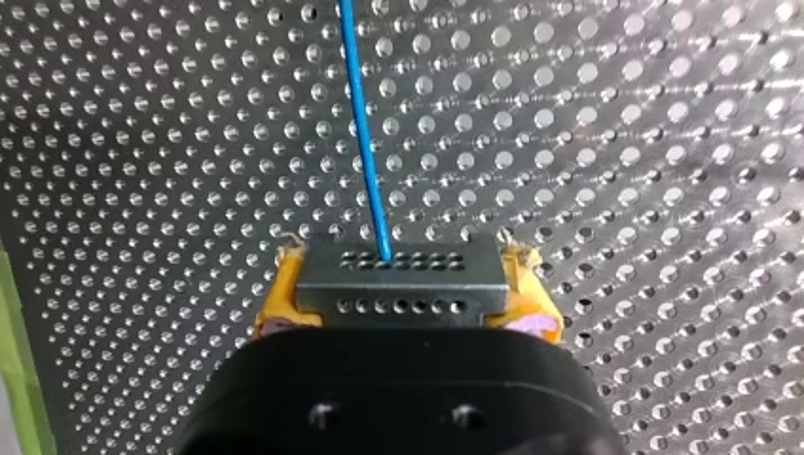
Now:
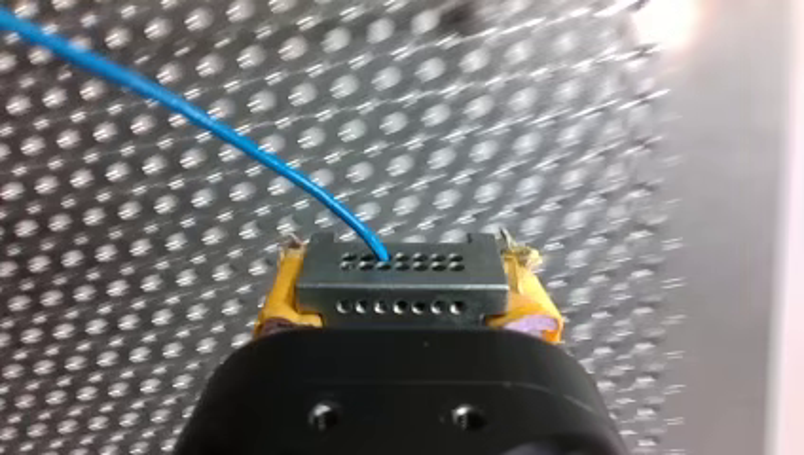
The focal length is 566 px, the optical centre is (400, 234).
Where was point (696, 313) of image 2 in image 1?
out of view
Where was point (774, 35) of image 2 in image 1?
out of view
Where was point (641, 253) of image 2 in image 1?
out of view
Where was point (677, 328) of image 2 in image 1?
out of view
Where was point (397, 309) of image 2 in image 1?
moved
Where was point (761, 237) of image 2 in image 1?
out of view
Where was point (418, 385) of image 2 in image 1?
on the gripper
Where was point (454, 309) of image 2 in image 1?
moved
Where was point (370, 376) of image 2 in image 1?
on the gripper
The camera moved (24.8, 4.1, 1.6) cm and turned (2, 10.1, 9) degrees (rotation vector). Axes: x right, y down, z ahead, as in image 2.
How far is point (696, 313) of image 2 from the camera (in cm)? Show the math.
Match in image 1: out of view, so can't triangulate
Depth ≈ 28.4 cm
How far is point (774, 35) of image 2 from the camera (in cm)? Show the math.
Match in image 1: out of view, so can't triangulate
Depth ≈ 24.0 cm
